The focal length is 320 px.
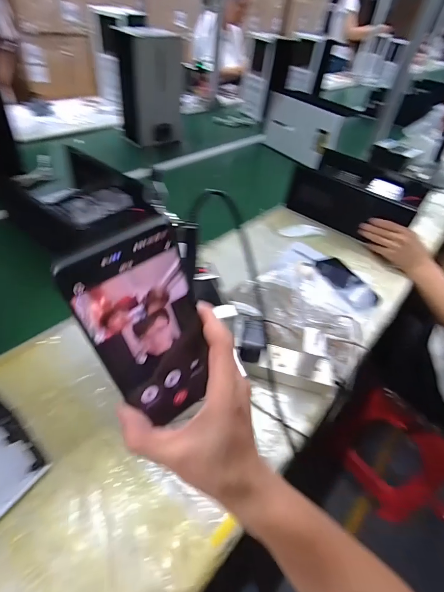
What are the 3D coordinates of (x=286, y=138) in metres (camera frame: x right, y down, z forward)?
(0.254, -0.619, 1.243)

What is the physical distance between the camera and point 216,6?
4.519ft

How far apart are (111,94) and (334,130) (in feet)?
3.467

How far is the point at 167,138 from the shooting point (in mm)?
1231

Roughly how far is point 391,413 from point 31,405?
0.948 metres

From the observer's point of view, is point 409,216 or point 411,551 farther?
point 411,551

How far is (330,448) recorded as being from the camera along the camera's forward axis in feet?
3.955

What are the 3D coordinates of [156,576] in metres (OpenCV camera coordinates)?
(-0.069, 0.298, 0.339)

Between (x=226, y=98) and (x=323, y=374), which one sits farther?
(x=226, y=98)

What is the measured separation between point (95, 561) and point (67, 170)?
2.834ft

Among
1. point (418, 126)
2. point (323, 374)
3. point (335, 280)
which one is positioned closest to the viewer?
point (323, 374)

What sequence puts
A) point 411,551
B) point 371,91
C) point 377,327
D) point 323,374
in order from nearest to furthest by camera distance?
point 323,374
point 377,327
point 411,551
point 371,91

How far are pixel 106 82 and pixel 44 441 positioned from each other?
162.3 centimetres

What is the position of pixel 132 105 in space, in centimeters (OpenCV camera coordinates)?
(-31.6, -67.3, 110.7)

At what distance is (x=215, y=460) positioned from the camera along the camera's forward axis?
0.234 metres

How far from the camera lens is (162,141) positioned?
4.025 ft

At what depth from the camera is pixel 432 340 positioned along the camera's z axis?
0.806 m

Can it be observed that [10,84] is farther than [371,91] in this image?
No

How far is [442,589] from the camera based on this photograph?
99.9 centimetres

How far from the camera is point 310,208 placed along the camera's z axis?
2.948 feet

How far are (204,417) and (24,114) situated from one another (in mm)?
1449

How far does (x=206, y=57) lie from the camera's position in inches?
58.66
